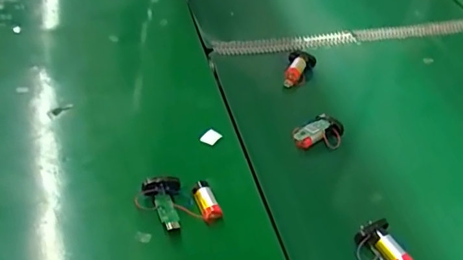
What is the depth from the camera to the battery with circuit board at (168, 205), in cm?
42.9
